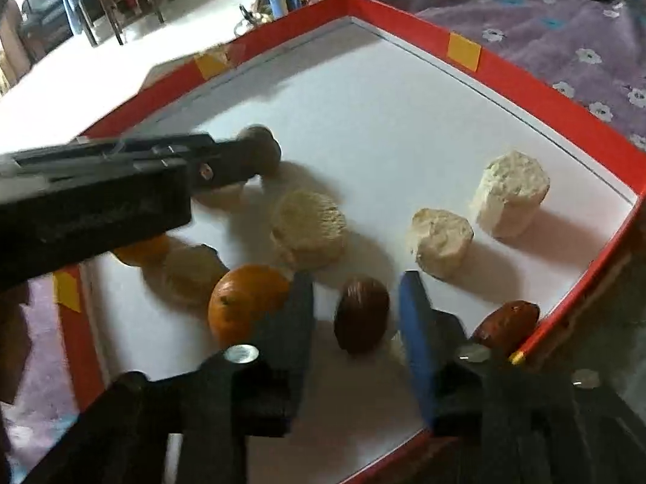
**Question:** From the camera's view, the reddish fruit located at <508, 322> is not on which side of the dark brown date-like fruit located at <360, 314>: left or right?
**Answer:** left

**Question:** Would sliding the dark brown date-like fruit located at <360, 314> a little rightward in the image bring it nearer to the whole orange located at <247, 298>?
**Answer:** no

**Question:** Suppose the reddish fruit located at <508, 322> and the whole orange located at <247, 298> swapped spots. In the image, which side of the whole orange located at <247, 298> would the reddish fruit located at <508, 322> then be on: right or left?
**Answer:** left

